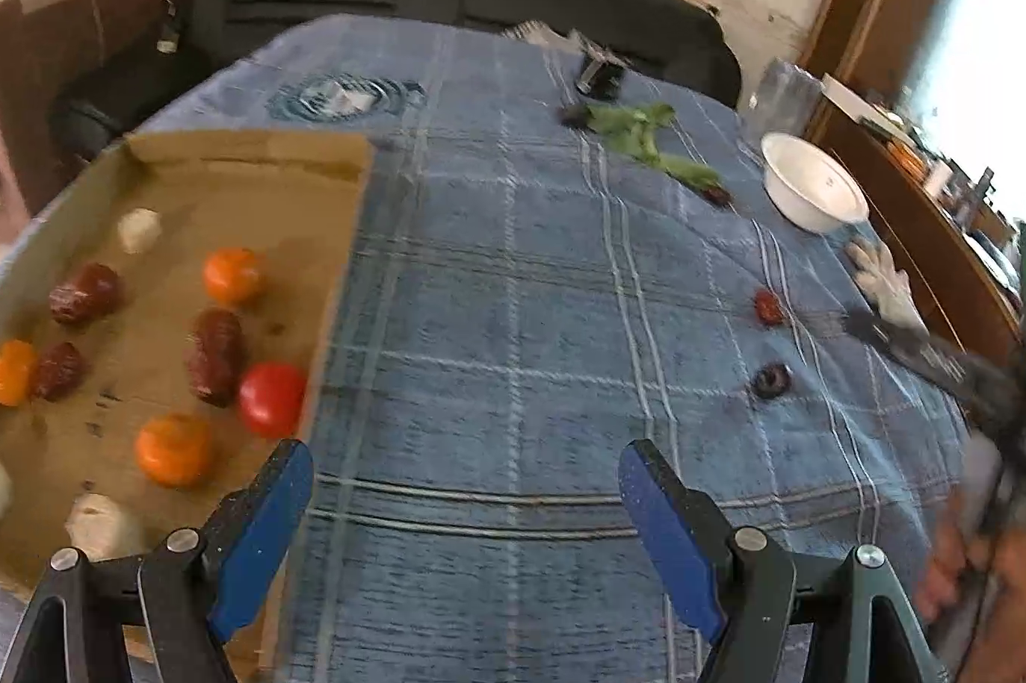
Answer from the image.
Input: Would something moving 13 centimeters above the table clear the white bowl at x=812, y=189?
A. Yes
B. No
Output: A. Yes
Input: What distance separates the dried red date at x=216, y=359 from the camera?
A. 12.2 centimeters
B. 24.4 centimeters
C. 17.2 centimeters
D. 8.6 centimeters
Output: C. 17.2 centimeters
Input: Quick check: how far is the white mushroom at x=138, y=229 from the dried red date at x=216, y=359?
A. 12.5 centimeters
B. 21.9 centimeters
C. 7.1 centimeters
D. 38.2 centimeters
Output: A. 12.5 centimeters
